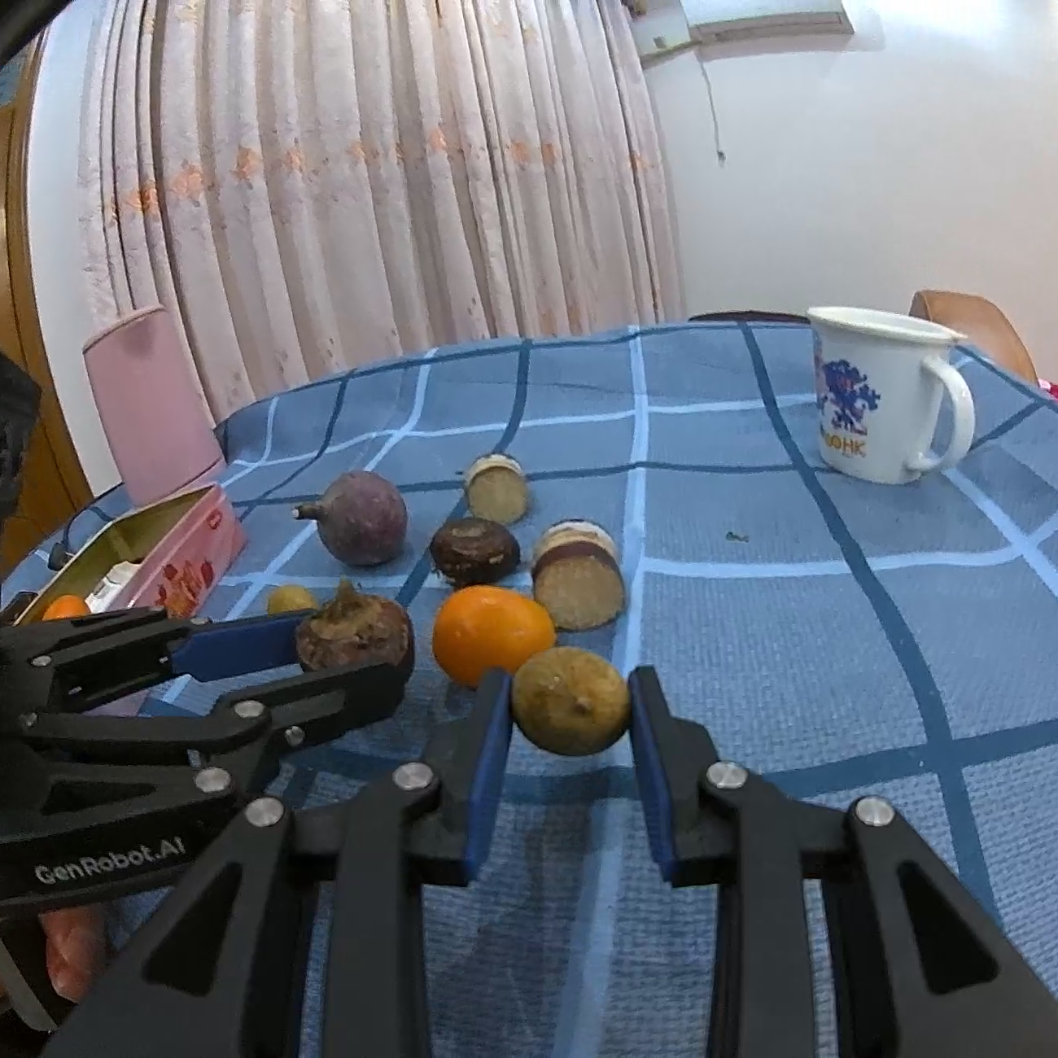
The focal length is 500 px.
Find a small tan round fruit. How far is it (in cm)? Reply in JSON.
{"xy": [569, 699], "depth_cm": 10.4}
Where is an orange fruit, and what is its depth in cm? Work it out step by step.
Location: (483, 626)
Edge pixels: (433, 651), (544, 608)
Apparent size = √((544 − 433)² + (651 − 608)²) = 119 px
Physical size ≈ 4.0 cm
Depth = focal length × physical size / apparent size = 500 × 4.0 / 119 = 16.8 cm
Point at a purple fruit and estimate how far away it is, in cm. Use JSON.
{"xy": [360, 516], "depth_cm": 22.5}
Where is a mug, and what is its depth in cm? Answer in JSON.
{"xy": [885, 373], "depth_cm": 21.4}
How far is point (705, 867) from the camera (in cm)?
6.5
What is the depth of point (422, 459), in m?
0.364
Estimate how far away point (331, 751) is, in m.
0.149
